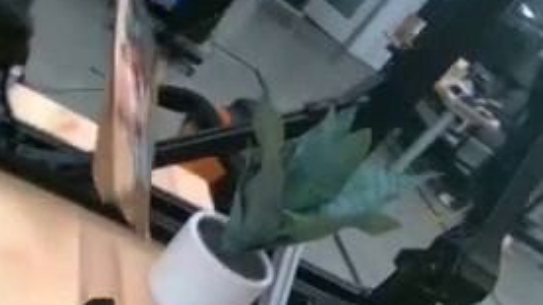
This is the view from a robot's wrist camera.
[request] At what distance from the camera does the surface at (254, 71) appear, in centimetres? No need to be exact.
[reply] Roughly 472 cm.
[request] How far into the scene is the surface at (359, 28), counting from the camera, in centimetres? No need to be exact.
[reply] Roughly 547 cm.
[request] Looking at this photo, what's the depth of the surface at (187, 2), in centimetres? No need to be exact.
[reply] 402 cm, roughly.
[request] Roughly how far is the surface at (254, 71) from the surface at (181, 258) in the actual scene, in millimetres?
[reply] Looks like 4215 mm.
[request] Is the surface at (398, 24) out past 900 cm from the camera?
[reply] nope
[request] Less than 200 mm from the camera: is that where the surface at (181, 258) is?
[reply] nope
